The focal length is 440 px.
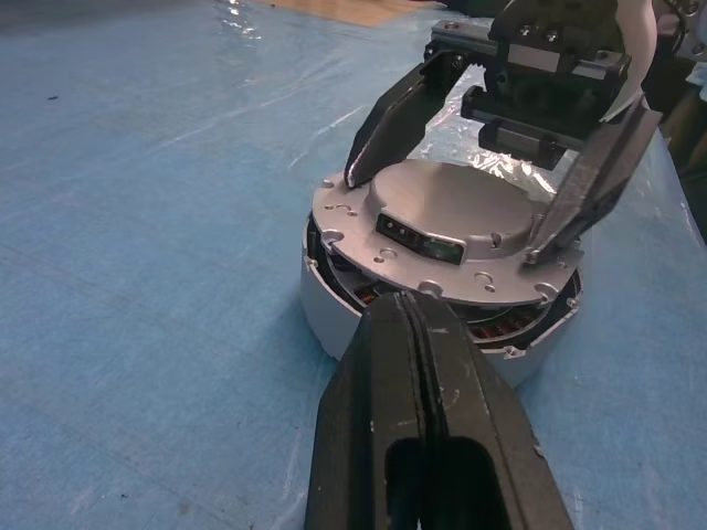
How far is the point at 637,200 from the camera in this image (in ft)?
0.896

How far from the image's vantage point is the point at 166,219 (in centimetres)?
20.5

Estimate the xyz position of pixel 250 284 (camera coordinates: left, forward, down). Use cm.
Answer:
(4.2, 17.6, 0.5)

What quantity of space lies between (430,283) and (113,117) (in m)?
0.269

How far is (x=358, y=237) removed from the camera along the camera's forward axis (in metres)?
0.132

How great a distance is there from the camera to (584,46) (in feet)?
0.473

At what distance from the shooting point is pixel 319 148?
0.913 feet

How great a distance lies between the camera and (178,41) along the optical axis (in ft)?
1.448

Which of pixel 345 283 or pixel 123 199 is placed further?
pixel 123 199

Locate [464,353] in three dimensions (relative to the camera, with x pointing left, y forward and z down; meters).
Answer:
(-0.019, 0.074, 0.014)

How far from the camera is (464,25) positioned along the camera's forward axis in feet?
0.568

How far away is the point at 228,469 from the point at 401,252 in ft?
0.254

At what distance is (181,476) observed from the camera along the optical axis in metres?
0.117

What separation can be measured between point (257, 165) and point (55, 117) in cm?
14.5

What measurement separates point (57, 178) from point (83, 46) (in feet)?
0.834

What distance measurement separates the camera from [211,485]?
0.382 ft

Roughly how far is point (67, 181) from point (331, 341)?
178mm

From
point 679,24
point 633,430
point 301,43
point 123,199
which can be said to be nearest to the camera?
point 633,430

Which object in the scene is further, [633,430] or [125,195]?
[125,195]

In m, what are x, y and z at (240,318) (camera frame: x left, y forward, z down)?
(0.042, 0.162, 0.018)

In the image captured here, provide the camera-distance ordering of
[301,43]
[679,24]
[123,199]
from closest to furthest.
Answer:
[679,24], [123,199], [301,43]

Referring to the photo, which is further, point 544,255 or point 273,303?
point 273,303

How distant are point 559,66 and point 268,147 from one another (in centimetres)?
17.6
